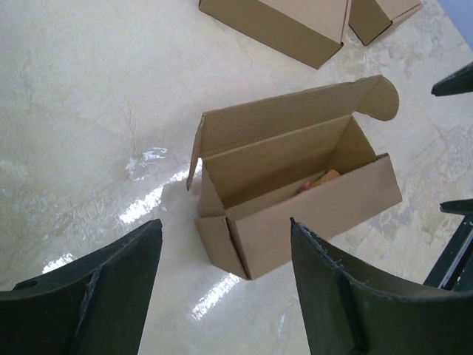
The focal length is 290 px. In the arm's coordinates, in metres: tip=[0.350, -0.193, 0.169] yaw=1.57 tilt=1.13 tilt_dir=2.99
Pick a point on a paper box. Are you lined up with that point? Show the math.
Paper box: pixel (372, 16)
Where the gripper would land if it went straight down: (184, 242)
Gap right in the image ≈ 0.248 m
Gap up in the image ≈ 0.320 m
Image right, in the arm's axes = (cos(yaw), sin(yaw)) = (cos(1.57), sin(1.57)) = (0.001, 1.000)
Image up, in the arm's axes = (-sin(yaw), cos(yaw)) = (-1.000, 0.001)
Move = gap right × image right + gap up × image up = 0.248 × (0.001, 1.000) + 0.320 × (-1.000, 0.001) = (-0.320, 0.248) m
New position = tip + move = (0.350, -0.193) + (-0.320, 0.248) = (0.030, 0.055) m
Length of the move = √((-0.320)² + 0.248²) = 0.405 m
Lined up (within 0.02 m)? 0.405 ≥ 0.02, so no
